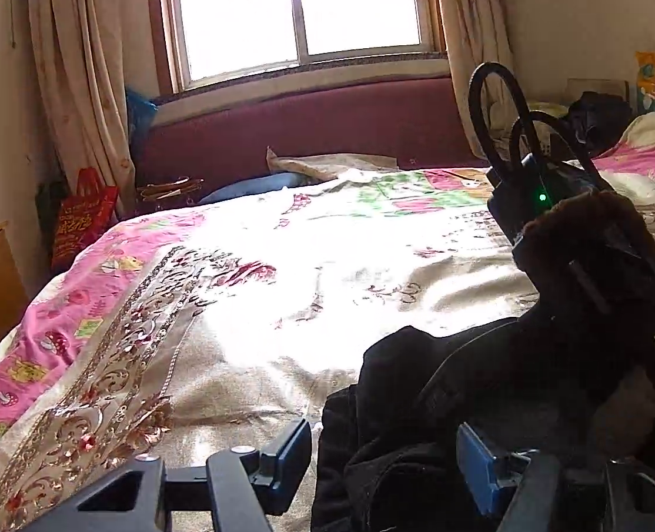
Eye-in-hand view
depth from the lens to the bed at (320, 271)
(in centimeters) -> Maybe 57.0 cm.
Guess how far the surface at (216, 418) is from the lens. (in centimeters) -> Looks like 32.6 cm.
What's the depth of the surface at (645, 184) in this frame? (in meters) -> The surface at (645, 184) sits about 0.794 m away.
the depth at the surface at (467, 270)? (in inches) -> 21.1 in, roughly.
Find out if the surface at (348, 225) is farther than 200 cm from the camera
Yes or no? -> No.
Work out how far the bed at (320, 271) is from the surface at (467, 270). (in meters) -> Straight line: 0.187 m.
